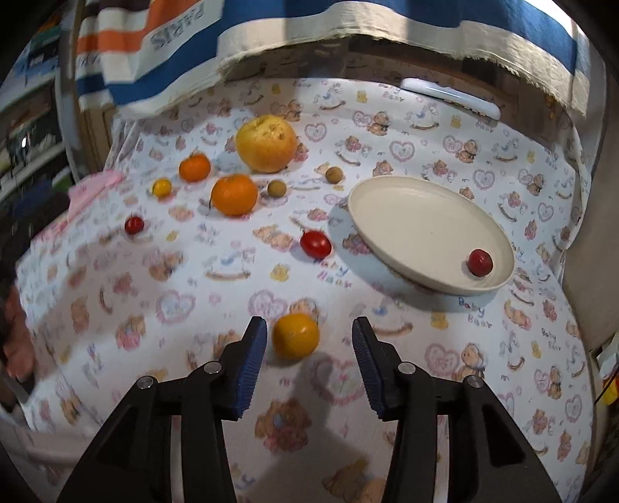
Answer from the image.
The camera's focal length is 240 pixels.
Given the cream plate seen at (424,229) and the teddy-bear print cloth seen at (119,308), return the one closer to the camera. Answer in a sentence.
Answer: Weighing the cream plate seen at (424,229) against the teddy-bear print cloth seen at (119,308) for camera distance, the nearer is the teddy-bear print cloth.
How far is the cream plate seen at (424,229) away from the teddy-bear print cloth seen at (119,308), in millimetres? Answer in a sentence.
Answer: The cream plate seen at (424,229) and the teddy-bear print cloth seen at (119,308) are 309 mm apart.
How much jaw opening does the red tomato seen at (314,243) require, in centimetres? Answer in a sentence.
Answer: In reality, the red tomato seen at (314,243) is 2.2 cm wide.
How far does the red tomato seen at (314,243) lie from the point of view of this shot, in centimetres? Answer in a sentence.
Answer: From the viewpoint of this photo, the red tomato seen at (314,243) is 19.4 cm away.
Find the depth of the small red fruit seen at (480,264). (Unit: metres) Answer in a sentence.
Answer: Looking through the camera, the small red fruit seen at (480,264) is about 0.180 m away.
